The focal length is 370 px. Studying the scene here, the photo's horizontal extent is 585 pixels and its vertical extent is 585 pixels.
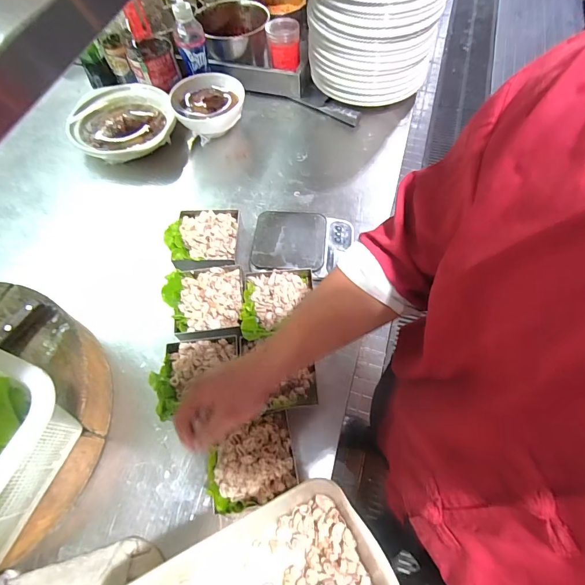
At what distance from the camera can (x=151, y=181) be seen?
92.8cm

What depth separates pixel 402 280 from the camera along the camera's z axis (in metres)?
0.39

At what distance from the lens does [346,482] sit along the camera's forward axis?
1.24m

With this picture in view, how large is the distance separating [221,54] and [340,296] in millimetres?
899

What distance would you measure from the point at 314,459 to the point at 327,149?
693 millimetres

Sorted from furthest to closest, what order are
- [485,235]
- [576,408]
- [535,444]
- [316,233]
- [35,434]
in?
[316,233], [35,434], [485,235], [535,444], [576,408]

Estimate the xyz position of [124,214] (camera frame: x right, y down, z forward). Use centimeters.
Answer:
(-40.5, -19.0, 90.6)

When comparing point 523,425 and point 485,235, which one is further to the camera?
point 485,235

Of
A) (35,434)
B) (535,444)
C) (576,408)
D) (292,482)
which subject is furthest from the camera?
(292,482)

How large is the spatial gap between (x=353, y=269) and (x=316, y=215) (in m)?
0.37

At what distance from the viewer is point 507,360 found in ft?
0.78

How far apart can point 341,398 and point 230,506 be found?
23.0 cm

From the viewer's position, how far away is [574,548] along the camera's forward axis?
0.715 ft

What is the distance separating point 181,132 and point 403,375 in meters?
0.81

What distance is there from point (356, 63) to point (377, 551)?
0.91 m

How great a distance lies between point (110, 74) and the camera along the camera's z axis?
1.01m

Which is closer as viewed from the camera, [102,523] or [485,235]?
[485,235]

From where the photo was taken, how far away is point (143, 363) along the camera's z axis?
678 millimetres

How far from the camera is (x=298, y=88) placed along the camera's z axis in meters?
0.97

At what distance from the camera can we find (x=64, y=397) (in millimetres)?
565

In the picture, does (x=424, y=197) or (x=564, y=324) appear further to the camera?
(x=424, y=197)

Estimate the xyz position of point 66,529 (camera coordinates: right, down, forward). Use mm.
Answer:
(-338, 354, 563)

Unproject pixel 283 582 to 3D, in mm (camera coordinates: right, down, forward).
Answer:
(-11, 348, 450)
